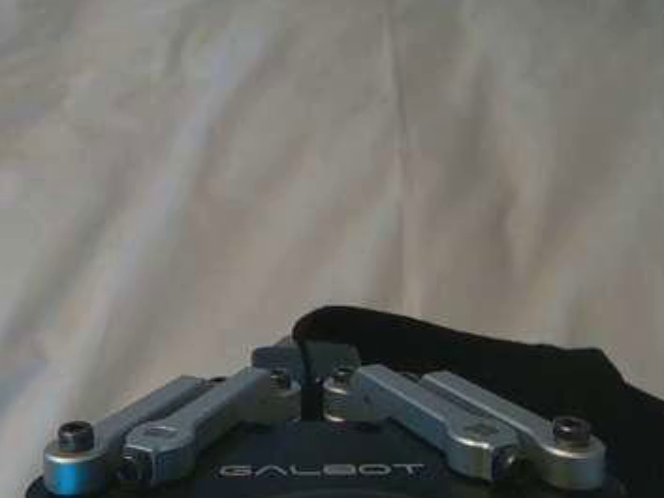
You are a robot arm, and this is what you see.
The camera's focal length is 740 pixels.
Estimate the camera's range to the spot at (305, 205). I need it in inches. 20.8
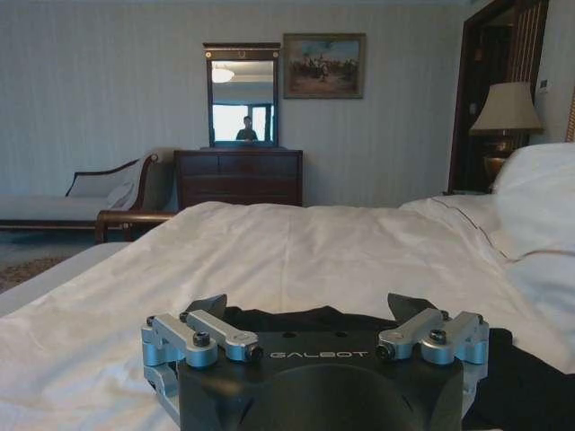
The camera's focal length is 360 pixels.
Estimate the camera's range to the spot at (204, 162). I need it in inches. 127.3
